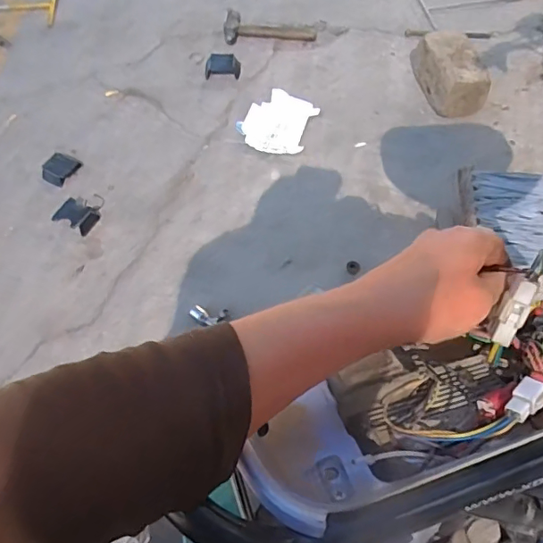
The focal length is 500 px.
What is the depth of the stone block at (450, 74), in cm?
119.8
